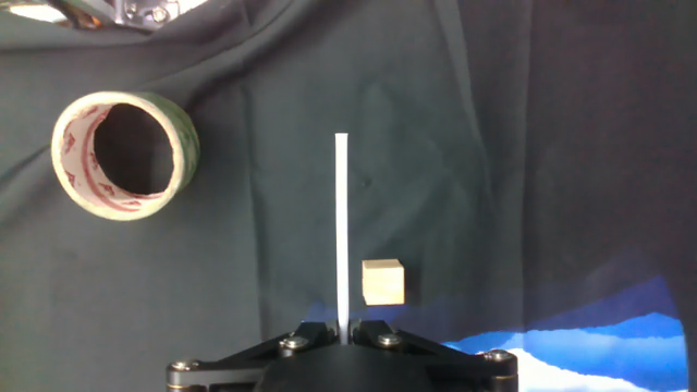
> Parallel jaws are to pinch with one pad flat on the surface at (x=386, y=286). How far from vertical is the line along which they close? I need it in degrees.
Roughly 4 degrees.
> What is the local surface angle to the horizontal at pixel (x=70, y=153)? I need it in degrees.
Roughly 86 degrees.
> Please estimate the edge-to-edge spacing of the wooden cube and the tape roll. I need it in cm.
Roughly 14 cm.
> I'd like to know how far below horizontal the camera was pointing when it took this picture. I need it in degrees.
Roughly 83 degrees.
